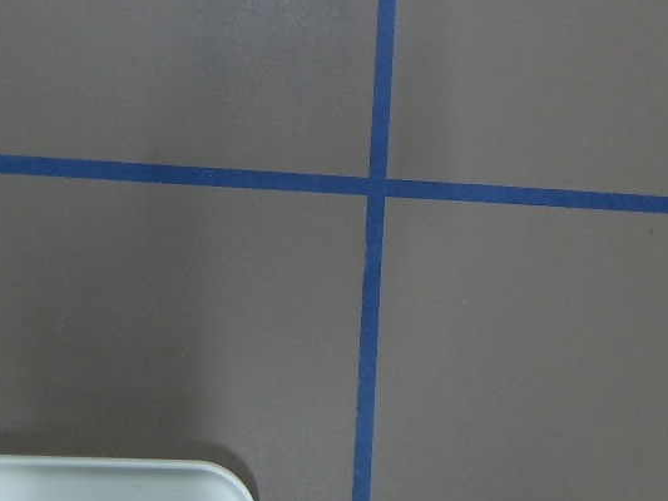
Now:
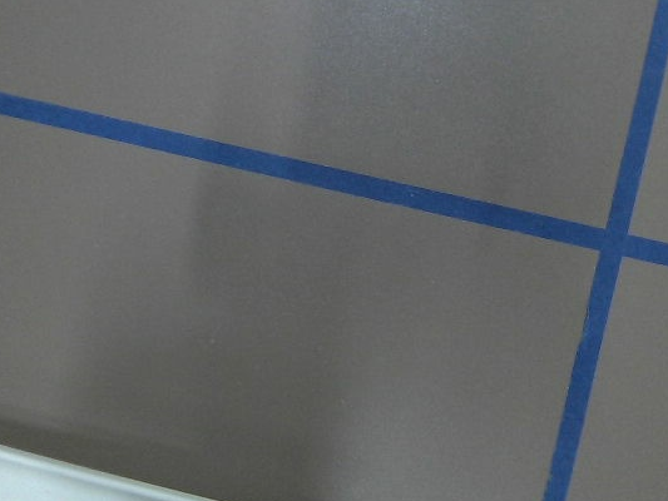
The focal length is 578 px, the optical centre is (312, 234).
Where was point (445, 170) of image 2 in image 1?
[234, 151]
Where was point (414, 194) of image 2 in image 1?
[212, 175]
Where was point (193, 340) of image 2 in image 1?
[46, 327]
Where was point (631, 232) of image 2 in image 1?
[388, 176]
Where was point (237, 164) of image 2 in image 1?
[58, 173]
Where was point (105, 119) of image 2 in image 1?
out of view
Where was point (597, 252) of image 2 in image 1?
[366, 197]
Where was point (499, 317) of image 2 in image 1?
[298, 262]
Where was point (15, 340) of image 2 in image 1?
out of view
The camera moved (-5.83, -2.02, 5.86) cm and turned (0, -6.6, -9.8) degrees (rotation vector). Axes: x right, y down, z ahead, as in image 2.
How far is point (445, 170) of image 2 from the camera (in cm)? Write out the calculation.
In image 1: (234, 151)
Lens distortion: small
Without the rotation = (234, 151) rotated by (0, 6.6, 9.8) degrees = (316, 145)
Disparity in x = 316 - 445 = -129 px
Pixels from centre = 316 - 312 = 4 px
Depth = (focal length * move right - pixels from centre * move ahead) / disparity = (578 * (-5.83) - 4 * 5.86) / (-129) = (-3369.74 - 23.44) / (-129) = -3393.18 / (-129) = 26.3 cm
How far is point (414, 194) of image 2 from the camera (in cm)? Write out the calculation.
In image 1: (212, 175)
Lens distortion: small
Without the rotation = (212, 175) rotated by (0, 6.6, 9.8) degrees = (291, 165)
Disparity in x = 291 - 414 = -123 px
Pixels from centre = 291 - 312 = -21 px
Depth = (focal length * move right - pixels from centre * move ahead) / disparity = (578 * (-5.83) - (-21) * 5.86) / (-123) = (-3369.74 - (-123.06)) / (-123) = -3246.68 / (-123) = 26.4 cm
